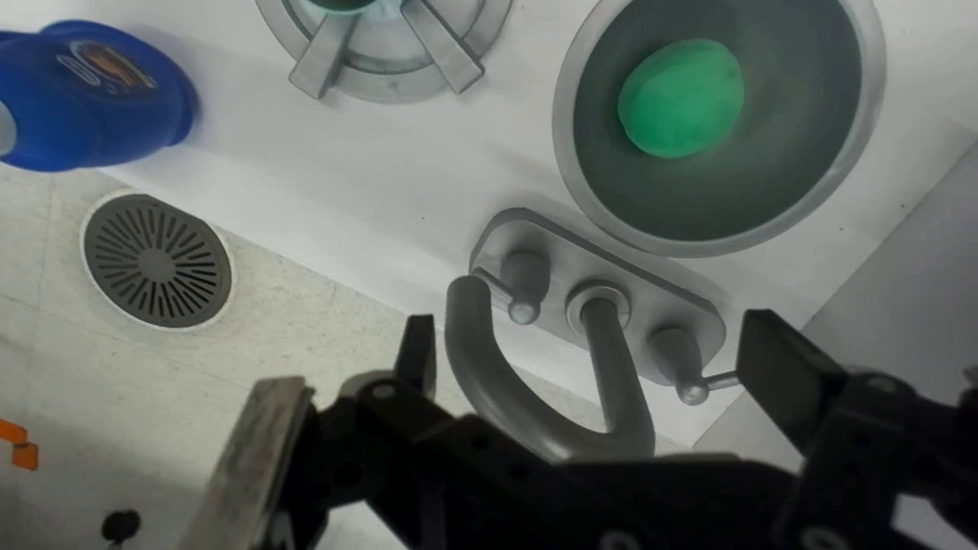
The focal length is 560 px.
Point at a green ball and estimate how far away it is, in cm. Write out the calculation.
Position in the image: (684, 100)
Endpoints: (656, 51), (708, 148)
Size in the image = sqrt((708 - 656)^2 + (148 - 51)^2) = 110 px
Real size: about 6.0 cm
Distance from the camera = focal length * real size / size in the image = 560 * 6.0 / 110 = 30.5 cm
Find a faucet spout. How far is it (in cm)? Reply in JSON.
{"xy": [497, 386], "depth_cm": 19.2}
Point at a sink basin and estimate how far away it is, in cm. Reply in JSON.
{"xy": [795, 183], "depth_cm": 31.2}
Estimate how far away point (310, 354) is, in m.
1.063
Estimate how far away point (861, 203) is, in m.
0.315
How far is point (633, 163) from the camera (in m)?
0.327
